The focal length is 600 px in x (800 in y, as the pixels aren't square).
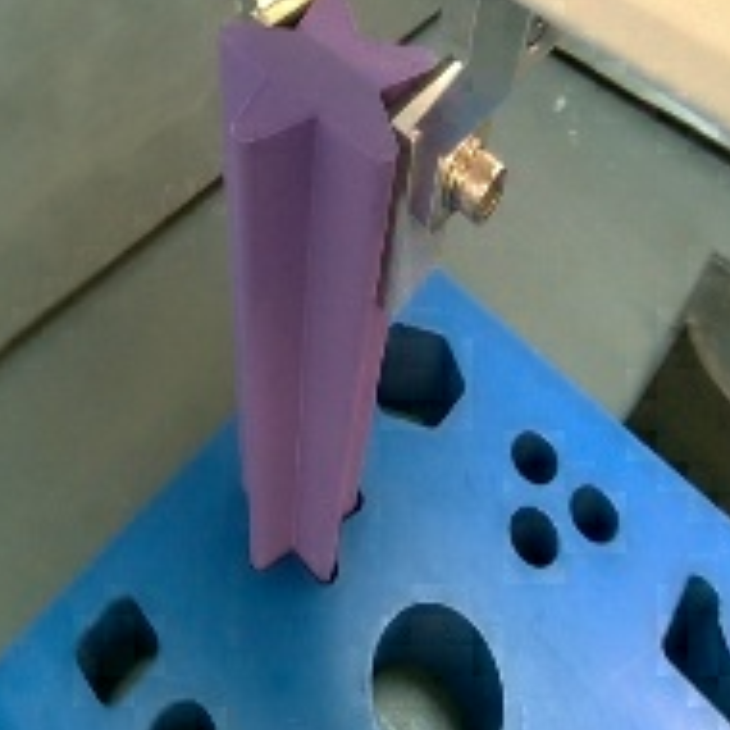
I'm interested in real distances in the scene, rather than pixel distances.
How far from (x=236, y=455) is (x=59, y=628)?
7.5 cm

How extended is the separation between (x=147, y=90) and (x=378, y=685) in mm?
262

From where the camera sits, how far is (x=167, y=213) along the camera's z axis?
0.344m

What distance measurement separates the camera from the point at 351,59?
0.397 ft

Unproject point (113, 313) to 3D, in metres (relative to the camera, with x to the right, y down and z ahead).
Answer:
(-0.137, -0.021, 0.316)

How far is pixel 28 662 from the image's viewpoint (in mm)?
184

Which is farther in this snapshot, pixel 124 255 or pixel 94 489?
pixel 124 255

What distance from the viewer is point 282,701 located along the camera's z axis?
19.1cm

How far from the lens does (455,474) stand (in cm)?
23.9

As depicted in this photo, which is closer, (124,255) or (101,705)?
(101,705)

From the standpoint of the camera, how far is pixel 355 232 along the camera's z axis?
11.8cm

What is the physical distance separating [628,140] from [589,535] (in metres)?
0.271

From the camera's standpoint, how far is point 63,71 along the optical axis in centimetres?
29.3

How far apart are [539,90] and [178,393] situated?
0.319 metres

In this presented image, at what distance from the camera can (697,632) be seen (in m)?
0.236

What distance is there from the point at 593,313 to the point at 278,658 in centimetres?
24.2

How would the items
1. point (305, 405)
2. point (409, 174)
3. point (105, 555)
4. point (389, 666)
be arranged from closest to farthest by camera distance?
1. point (409, 174)
2. point (305, 405)
3. point (105, 555)
4. point (389, 666)

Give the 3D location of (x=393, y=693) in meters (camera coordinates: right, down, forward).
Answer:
(0.011, 0.095, 0.235)

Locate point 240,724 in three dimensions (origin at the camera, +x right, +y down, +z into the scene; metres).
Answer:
(-0.039, 0.084, 0.186)

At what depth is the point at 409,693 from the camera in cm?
23.6

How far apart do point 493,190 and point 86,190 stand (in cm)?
26.6

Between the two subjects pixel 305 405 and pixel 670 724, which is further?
pixel 670 724

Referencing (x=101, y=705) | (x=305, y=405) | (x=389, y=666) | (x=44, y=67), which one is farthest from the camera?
(x=44, y=67)
